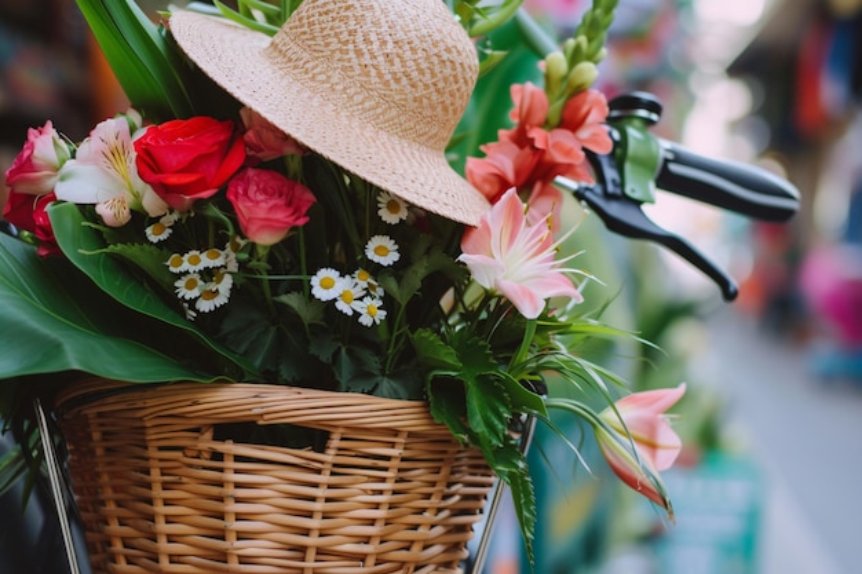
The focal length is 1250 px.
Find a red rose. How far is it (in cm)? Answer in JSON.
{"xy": [189, 158], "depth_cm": 97.8}
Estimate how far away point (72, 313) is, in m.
0.99
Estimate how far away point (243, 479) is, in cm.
98.9
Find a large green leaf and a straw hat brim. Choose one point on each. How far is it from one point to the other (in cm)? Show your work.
Large green leaf: at (137, 291), depth ≈ 100.3 cm
Straw hat brim: at (324, 119), depth ≈ 101.4 cm
Gap across the image ≈ 20.5 cm
Depth gap = 101.4 − 100.3 = 1.1 cm
Straight-line distance = √(gap across the image² + depth gap²) = √(20.5² + 1.1²) = 20.5 cm
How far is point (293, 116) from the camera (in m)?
0.99
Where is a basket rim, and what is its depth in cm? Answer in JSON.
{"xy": [244, 402], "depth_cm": 97.4}
